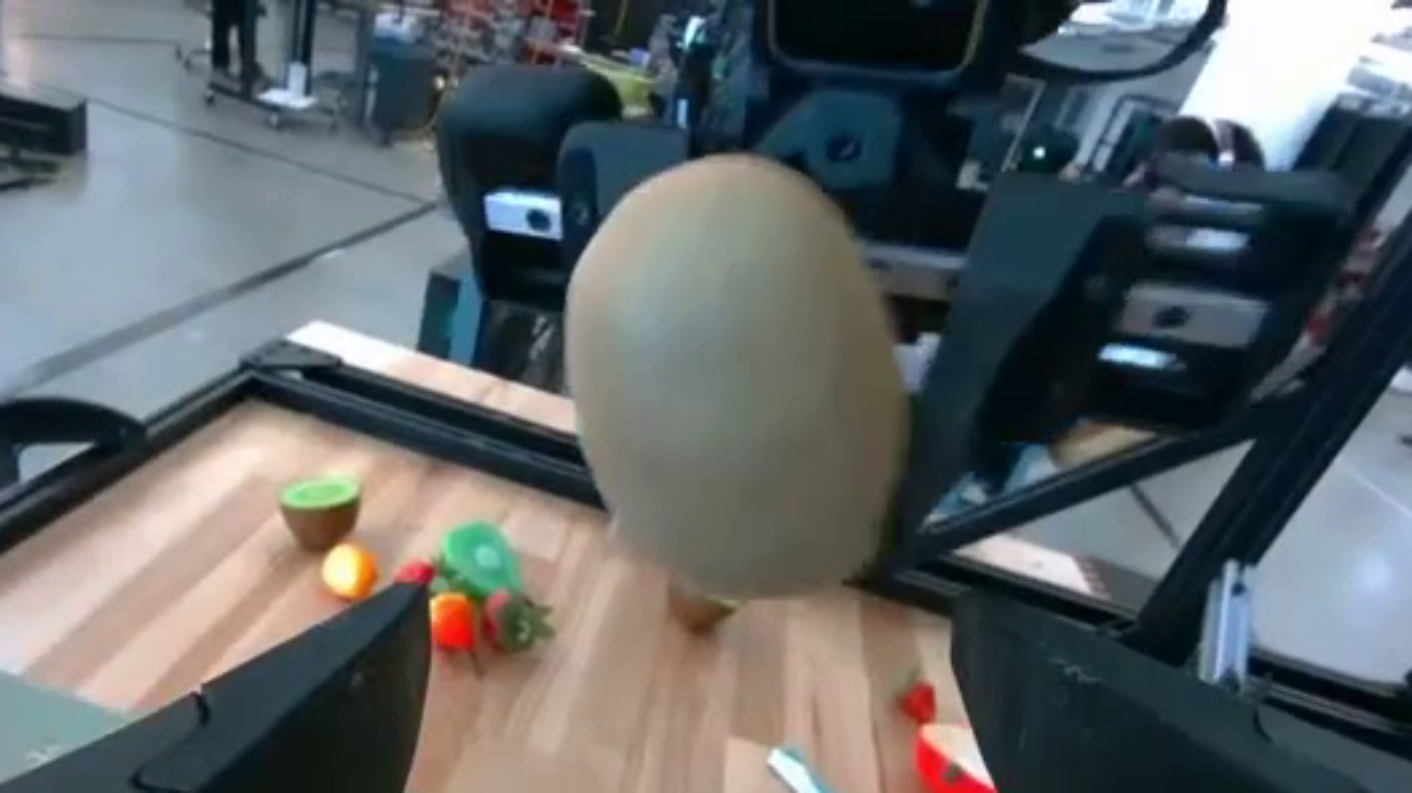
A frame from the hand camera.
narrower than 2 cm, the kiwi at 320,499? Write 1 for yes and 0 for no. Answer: 0
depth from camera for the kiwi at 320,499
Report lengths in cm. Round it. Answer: ~53 cm
